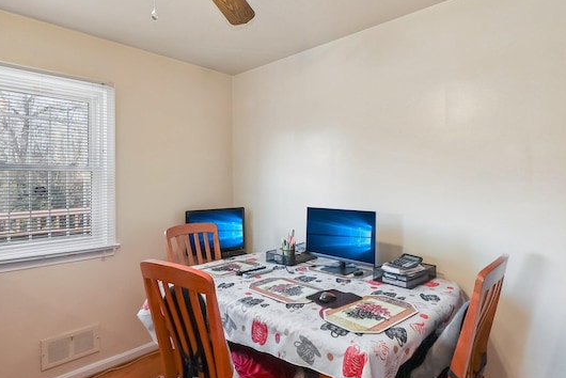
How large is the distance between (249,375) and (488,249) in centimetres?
140

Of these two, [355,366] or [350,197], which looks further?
[350,197]

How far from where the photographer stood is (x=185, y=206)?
9.88ft

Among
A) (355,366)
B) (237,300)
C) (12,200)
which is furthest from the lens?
(12,200)

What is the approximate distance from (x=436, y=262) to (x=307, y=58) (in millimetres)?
1811

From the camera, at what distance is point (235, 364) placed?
1507mm

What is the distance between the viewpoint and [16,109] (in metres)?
2.21

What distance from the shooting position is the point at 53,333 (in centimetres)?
231

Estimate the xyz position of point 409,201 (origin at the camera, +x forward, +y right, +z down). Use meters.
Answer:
(2.11, 0.81, 0.08)

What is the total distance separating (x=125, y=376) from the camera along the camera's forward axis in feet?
7.95

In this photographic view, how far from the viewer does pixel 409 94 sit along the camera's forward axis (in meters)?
2.10

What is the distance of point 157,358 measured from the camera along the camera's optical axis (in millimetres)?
2677

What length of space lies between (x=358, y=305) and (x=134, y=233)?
76.7 inches

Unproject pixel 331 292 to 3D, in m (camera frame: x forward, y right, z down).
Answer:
(1.65, 0.24, 0.51)

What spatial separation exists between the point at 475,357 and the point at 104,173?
2.58 metres

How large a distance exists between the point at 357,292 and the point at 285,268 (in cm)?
58

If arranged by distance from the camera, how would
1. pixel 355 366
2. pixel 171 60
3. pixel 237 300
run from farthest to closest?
1. pixel 171 60
2. pixel 237 300
3. pixel 355 366

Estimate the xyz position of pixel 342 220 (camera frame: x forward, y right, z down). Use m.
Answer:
(2.13, 0.38, 0.20)

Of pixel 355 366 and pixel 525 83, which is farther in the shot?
pixel 525 83

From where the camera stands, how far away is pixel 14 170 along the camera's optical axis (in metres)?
2.19

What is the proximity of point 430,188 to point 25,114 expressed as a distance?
8.61ft

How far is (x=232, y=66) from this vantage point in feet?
10.2
